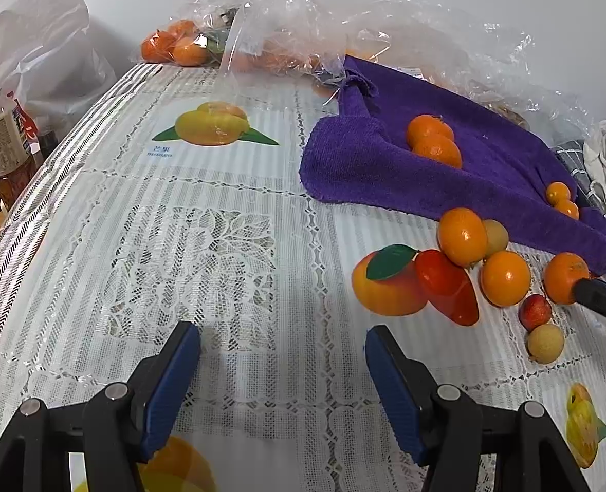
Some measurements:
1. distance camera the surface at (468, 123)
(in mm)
344 millimetres.
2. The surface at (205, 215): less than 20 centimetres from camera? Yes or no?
Yes.
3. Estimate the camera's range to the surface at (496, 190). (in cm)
18.9 centimetres.
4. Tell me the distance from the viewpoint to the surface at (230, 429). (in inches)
3.8 inches.
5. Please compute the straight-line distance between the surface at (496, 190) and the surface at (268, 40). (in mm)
257 millimetres.
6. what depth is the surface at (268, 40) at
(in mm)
276 millimetres.
